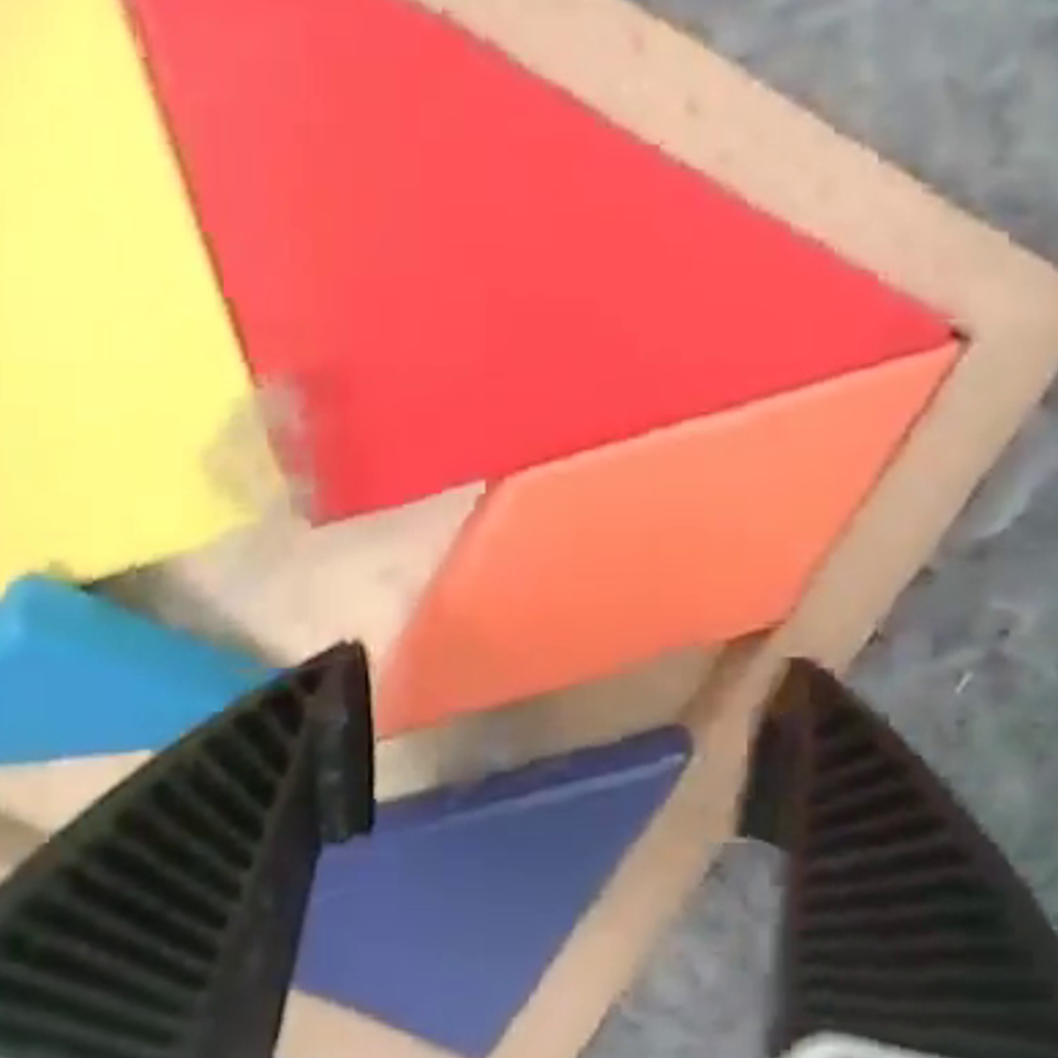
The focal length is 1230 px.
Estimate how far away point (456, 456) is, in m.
0.136
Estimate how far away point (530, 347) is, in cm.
13.3
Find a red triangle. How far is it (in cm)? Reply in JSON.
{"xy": [470, 222], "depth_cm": 12.9}
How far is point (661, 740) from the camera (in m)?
0.151
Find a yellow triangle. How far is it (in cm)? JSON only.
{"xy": [9, 361], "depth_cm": 13.1}
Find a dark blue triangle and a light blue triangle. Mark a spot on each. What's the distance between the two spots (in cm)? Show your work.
Dark blue triangle: at (470, 887), depth ≈ 15.5 cm
Light blue triangle: at (47, 672), depth ≈ 13.7 cm
Difference in the image plane ≈ 5.6 cm
Depth difference = 15.5 - 13.7 = 1.8 cm
Straight-line distance = √(difference in the image plane² + depth difference²) = √(5.6² + 1.8²) = 5.9 cm
